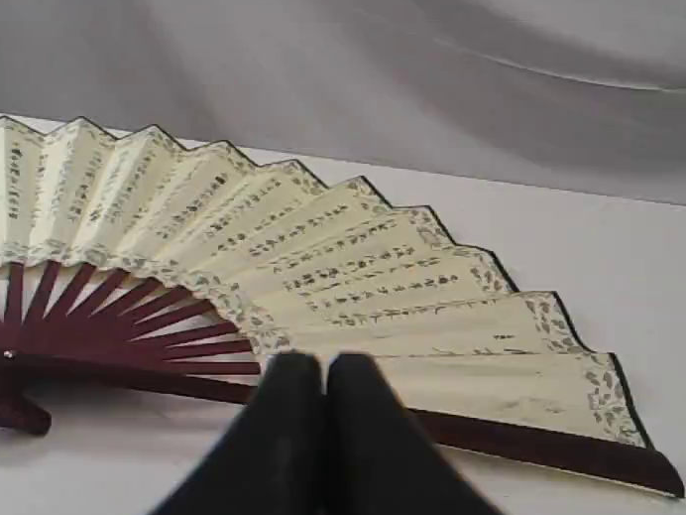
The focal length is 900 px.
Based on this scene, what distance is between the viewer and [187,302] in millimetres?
474

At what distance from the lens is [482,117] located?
1449 mm

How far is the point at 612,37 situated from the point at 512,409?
1.076m

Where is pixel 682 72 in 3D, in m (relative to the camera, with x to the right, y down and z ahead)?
(0.532, -0.290, 1.405)

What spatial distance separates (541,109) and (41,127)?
0.969 meters

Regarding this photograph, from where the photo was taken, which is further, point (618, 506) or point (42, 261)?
point (42, 261)

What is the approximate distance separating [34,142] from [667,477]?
45.7 centimetres

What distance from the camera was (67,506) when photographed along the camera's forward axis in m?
0.364

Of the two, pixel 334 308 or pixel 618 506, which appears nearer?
pixel 618 506

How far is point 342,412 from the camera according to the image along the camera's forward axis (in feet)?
0.319

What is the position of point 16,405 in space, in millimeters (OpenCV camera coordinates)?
(-143, 64, 393)

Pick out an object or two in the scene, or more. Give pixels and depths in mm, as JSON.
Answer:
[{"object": "fan", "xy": [155, 210], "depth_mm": 564}]

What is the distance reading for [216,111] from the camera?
1.432 metres

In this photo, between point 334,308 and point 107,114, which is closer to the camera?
point 334,308

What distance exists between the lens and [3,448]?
1.265 ft

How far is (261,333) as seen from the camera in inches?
17.98

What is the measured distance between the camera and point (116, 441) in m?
0.398

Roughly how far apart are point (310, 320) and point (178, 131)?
1.025 meters
